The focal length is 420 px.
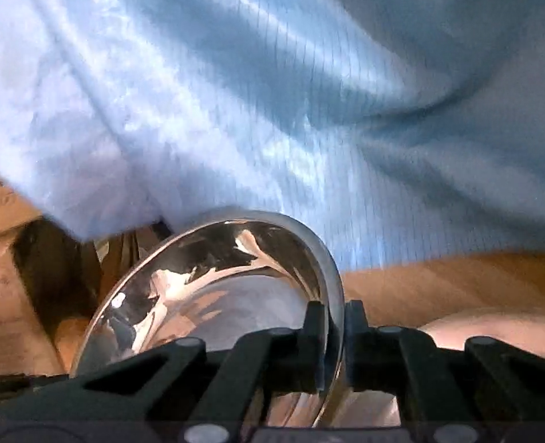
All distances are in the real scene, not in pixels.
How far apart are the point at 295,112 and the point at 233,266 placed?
4.74 inches

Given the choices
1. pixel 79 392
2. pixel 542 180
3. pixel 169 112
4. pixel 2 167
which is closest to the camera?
pixel 79 392

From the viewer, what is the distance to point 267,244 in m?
0.20

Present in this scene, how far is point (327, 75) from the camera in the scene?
0.24 meters

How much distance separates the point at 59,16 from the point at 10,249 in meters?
0.23

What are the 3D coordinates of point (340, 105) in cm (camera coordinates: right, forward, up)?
(4.3, 26.2, 7.4)

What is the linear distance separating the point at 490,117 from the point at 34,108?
0.27m

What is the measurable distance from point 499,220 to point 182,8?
8.25 inches

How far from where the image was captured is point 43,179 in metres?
0.24

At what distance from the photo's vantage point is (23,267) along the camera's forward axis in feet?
1.21

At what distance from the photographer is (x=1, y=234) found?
351 mm

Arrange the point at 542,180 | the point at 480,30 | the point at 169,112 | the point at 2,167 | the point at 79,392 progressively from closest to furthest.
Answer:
the point at 79,392, the point at 542,180, the point at 480,30, the point at 2,167, the point at 169,112

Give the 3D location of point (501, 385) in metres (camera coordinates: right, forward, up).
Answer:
(0.040, 0.064, -0.030)

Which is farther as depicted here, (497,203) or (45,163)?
(45,163)

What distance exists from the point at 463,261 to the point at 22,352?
0.42 meters

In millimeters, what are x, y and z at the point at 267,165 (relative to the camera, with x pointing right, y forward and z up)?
(-4, 302, 39)

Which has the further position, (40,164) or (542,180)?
(40,164)

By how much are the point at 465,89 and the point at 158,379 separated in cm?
22.2

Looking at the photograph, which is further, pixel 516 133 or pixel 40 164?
pixel 40 164

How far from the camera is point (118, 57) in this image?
0.24m

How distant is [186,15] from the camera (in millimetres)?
225

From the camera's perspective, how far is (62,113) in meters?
0.24

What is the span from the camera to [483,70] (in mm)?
206
